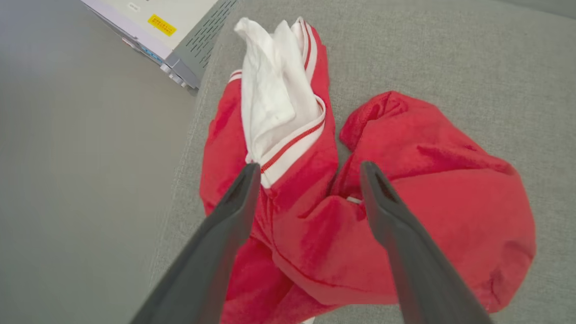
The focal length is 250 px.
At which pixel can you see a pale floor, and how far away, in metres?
(52,156), 0.621 metres

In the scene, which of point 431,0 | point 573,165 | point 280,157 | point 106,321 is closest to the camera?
point 280,157

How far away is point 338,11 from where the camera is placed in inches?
8.96

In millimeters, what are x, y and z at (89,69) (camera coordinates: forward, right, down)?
(649, -522, -244)

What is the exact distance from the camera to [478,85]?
19.4cm

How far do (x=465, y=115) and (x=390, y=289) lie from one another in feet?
0.499

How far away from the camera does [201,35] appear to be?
0.453 meters

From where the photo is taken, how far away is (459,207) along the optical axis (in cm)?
12.9

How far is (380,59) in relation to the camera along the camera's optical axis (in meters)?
0.209

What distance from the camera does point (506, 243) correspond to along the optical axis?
0.425ft

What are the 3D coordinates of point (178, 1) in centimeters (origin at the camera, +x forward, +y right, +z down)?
(43.8, -19.8, -29.0)

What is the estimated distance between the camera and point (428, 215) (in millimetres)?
130

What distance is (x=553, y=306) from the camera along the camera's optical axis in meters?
0.165

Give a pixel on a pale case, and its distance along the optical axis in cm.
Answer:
(169, 8), 43.7 cm

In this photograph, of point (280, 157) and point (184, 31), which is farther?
point (184, 31)

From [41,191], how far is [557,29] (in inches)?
38.21

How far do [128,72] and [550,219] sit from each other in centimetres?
81.7

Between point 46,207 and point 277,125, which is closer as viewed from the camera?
point 277,125

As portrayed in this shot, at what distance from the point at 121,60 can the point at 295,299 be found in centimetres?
74.5
